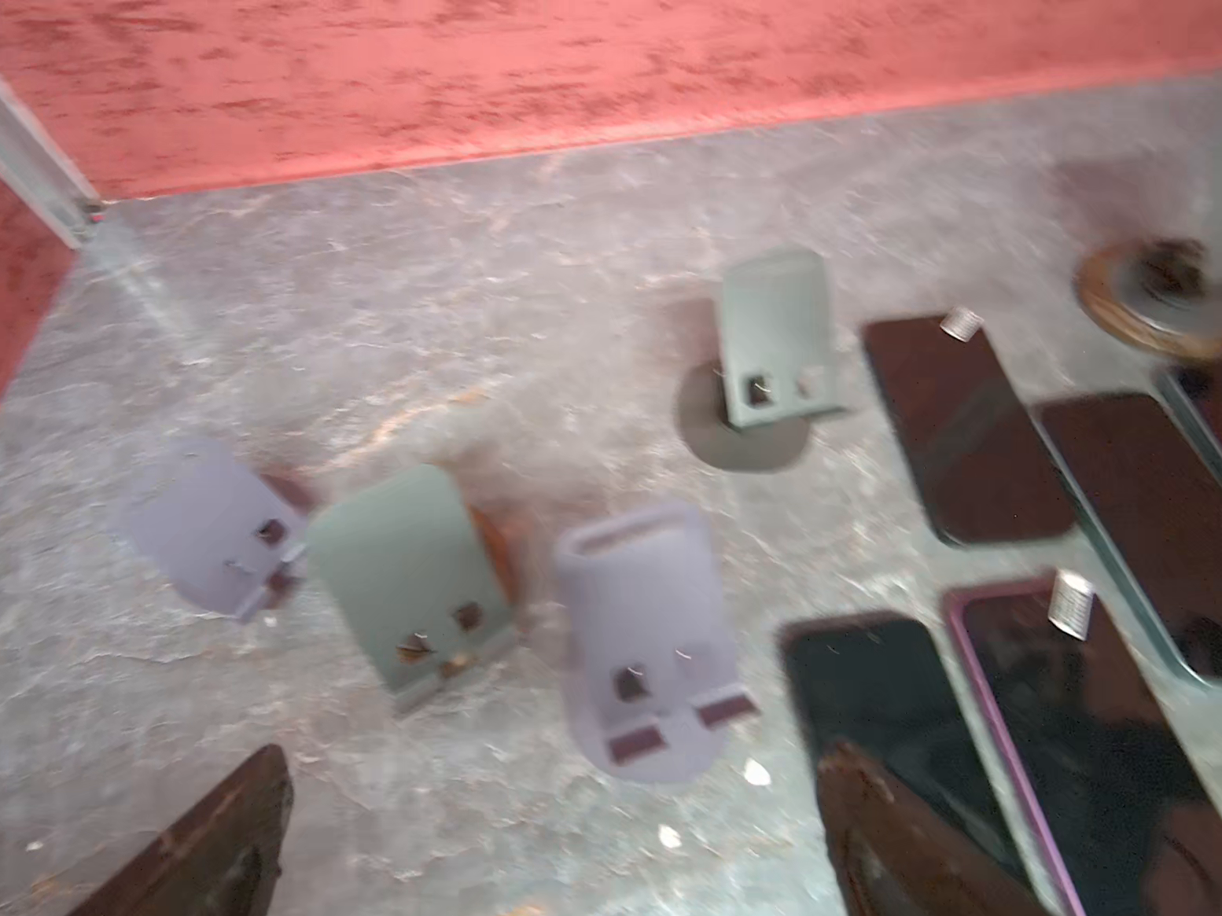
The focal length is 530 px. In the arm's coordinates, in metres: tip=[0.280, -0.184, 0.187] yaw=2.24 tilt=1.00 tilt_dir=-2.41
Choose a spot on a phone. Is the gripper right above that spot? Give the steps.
Phone: pixel (976, 454)
Going straight down, the gripper lands at: (581, 794)
Error right in the picture ≈ 0.231 m
Error up in the picture ≈ 0.157 m
Picture right, in the arm's axes = (cos(yaw), sin(yaw)) = (cos(2.24), sin(2.24)) = (-0.620, 0.784)
Picture up, in the arm's axes = (-sin(yaw), cos(yaw)) = (-0.784, -0.620)
Move = error right * picture right + error up * picture up = 0.231 * (-0.620, 0.784) + 0.157 * (-0.784, -0.620) = (-0.266, 0.084) m
New position = tip + move = (0.280, -0.184) + (-0.266, 0.084) = (0.014, -0.100) m
Length of the move = sqrt((-0.266)^2 + 0.084^2) = 0.279 m
Lined up (within 0.02 m)? 0.279 >= 0.02, so no
